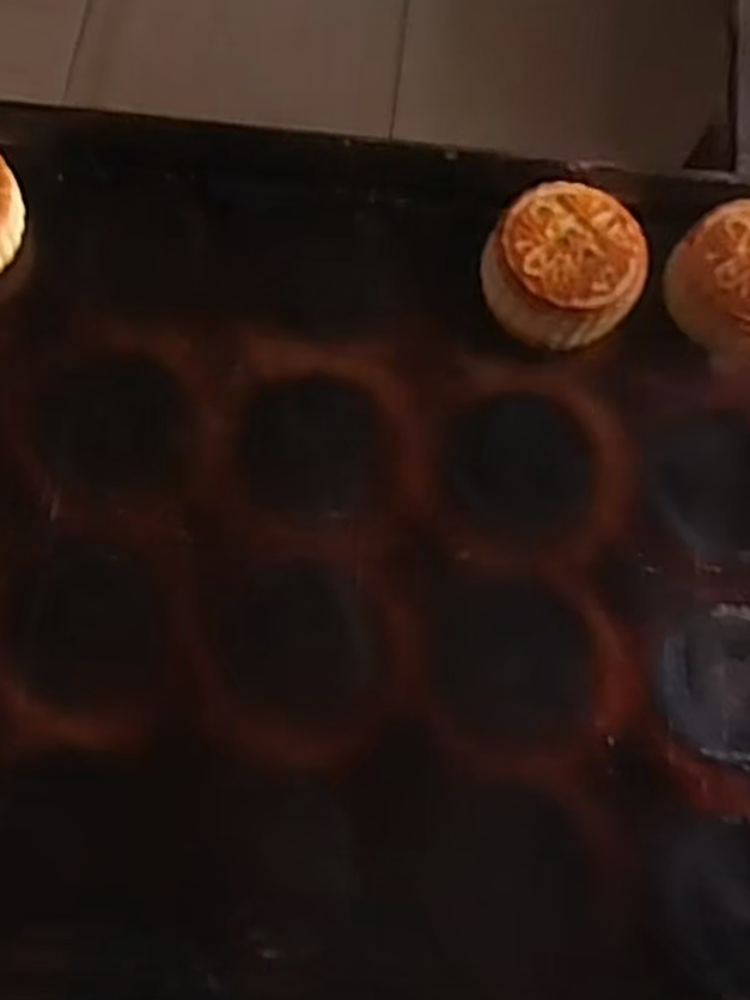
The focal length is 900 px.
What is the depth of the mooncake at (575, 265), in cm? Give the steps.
Endpoints: (564, 180), (564, 351)
Actual span ≈ 8.2 cm
Apparent span = 351 - 180 = 171 px
Distance from the camera = focal length · actual span / apparent span = 900 · 8.2 / 171 = 43.2 cm
